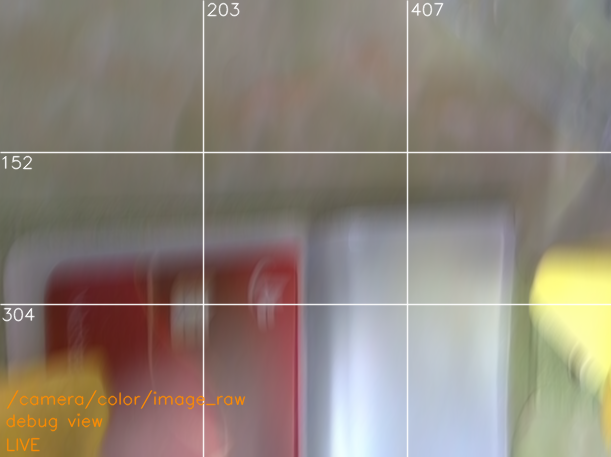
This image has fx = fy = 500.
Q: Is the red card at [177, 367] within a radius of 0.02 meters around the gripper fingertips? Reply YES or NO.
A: NO
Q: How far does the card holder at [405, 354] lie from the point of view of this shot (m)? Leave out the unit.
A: 0.151
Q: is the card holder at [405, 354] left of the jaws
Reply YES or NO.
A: NO
